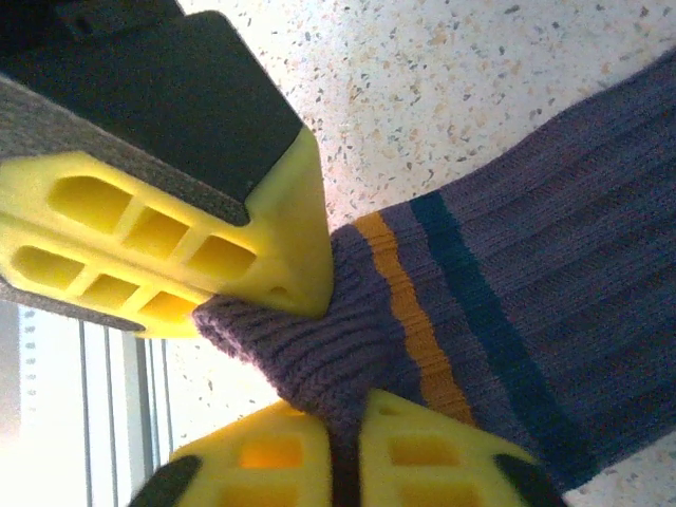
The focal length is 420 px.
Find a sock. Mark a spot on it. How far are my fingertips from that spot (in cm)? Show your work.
Where the fingertips would meet: pixel (345, 411), depth ≈ 9.3 cm
Sock: pixel (549, 284), depth ≈ 10.4 cm
Forward = object depth - fingertip depth = 10.4 - 9.3 = 1.1 cm
Right of the fingertips ≈ 5.2 cm
Down from the fingertips ≈ -2.8 cm
Total distance = sqrt(forward^2 + right^2 + down^2) = sqrt(1.1^2 + 5.2^2 + (-2.8)^2) = 6.0 cm
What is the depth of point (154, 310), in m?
0.088
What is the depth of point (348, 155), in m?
0.161
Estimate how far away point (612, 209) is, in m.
0.102
